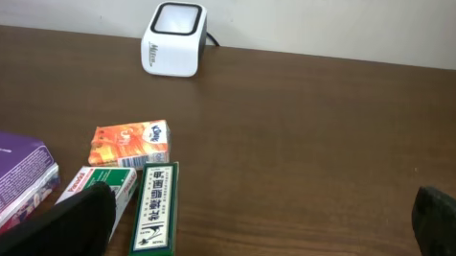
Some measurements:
[request] Please give the horizontal and the vertical move that line up the jaws with the box at pixel [153, 237]. [centimeters] A rough figure will do. Just the number. Positive means right and down.
[reply] -8, 13
[request] what's the forward distance to the purple pack from the fingertips along the gripper's axis
[centimeters] A rough figure will do. Just the number.
[reply] 12
[request] Tell me the along-axis distance from the gripper's tips to the box at pixel [153, 237]. [centimeters] A rough figure will do. Just the number.
[reply] 9
